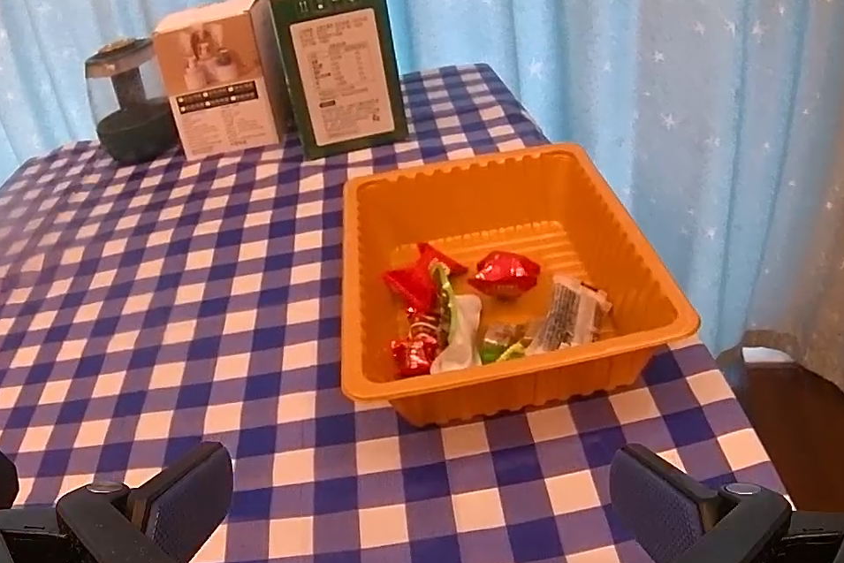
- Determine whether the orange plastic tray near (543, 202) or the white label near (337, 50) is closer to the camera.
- The orange plastic tray
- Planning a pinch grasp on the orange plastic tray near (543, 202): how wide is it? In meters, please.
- 0.216 m
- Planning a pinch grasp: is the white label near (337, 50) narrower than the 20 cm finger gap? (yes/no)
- Yes
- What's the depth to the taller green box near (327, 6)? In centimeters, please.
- 67.2 cm
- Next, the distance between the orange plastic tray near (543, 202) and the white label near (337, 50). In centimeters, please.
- 30.1 cm
